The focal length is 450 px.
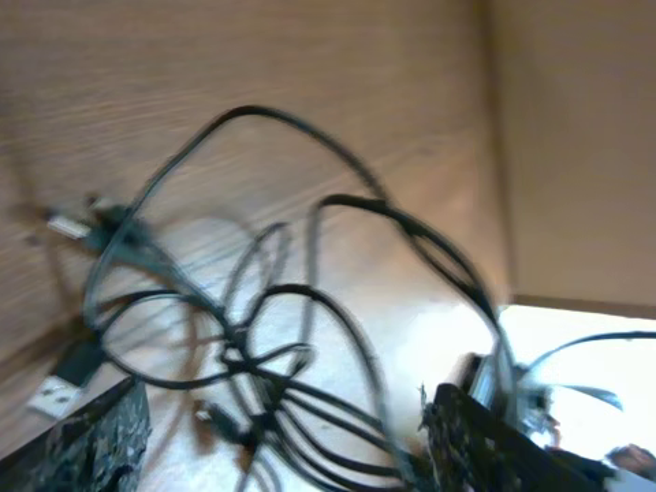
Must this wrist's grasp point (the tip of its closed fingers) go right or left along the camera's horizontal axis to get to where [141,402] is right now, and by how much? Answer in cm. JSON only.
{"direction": "left", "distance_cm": 3.0}

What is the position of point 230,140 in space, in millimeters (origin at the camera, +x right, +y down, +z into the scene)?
(-56, -60, 248)

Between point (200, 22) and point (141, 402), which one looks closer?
point (141, 402)

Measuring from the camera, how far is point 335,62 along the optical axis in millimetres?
349

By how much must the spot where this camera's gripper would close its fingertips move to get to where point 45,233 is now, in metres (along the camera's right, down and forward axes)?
(-0.101, -0.039, 0.068)

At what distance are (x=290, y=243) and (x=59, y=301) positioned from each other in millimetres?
153

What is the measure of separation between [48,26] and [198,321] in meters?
0.146

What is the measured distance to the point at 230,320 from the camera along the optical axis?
246 millimetres

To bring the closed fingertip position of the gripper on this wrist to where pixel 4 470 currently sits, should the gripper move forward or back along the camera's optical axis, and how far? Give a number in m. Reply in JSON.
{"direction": "back", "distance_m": 0.040}

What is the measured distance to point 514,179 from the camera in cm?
85.9

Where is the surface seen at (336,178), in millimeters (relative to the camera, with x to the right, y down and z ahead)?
(6, -52, 346)

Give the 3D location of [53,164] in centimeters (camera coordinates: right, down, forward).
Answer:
(-10.7, -3.2, 16.6)

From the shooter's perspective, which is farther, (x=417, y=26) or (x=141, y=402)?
(x=417, y=26)

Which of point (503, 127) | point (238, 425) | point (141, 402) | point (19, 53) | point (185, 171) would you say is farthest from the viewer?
point (503, 127)

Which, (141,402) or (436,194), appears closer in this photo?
(141,402)

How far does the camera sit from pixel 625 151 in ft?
2.492

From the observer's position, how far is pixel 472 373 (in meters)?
0.647

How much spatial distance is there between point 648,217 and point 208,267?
0.807 metres

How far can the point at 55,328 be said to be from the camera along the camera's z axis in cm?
16.6

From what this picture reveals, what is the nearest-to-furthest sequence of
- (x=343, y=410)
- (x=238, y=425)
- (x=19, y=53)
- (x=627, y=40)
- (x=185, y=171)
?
(x=19, y=53) → (x=185, y=171) → (x=238, y=425) → (x=343, y=410) → (x=627, y=40)

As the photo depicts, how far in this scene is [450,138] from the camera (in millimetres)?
588

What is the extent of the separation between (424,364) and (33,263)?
1.398 feet

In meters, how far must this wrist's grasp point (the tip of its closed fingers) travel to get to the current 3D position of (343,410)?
0.276

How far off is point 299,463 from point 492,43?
780 mm

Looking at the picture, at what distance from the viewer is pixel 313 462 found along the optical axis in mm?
315

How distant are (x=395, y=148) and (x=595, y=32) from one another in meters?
0.522

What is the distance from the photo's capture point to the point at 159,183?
8.00 inches
